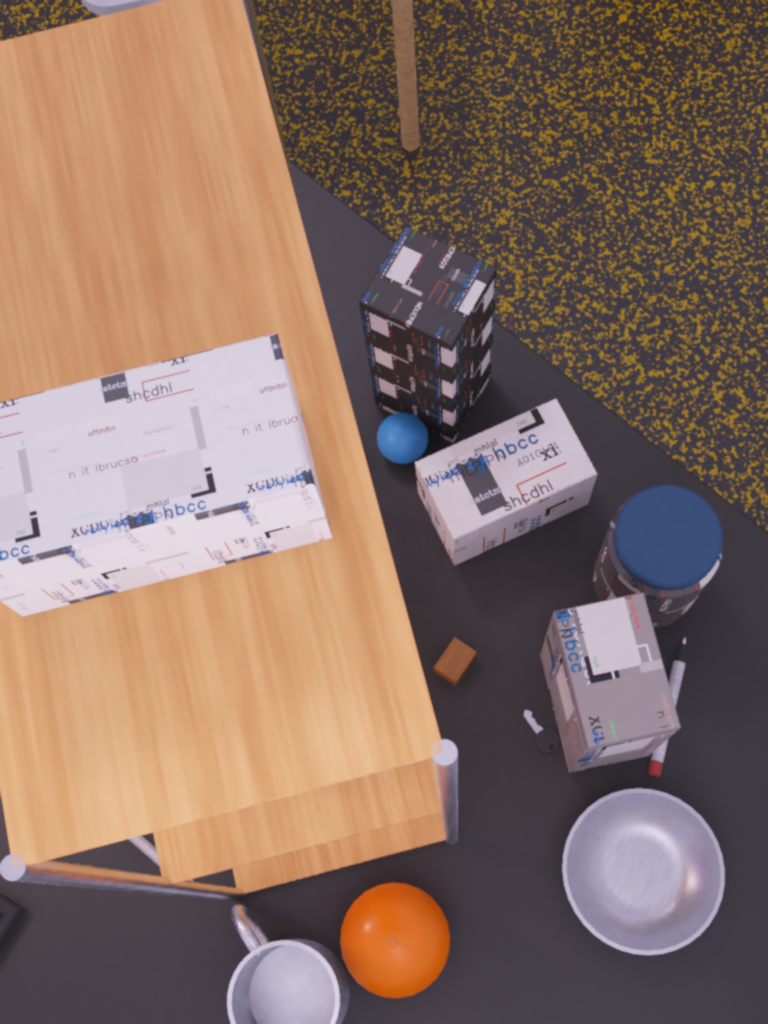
range to the box at (505, 481) (cm):
101
more remote of the point at (675, 81) and the block at (455, 661):
point at (675, 81)
the ball at (402, 438) depth from viewpoint (cm):
107
straight-line distance the point at (632, 847) to the box at (505, 481) (cm):
30
the point at (632, 847) distance from lens (cm):
99
the point at (130, 784) distance to camera (cm):
50
lens-to-point at (667, 848) distance (cm):
99
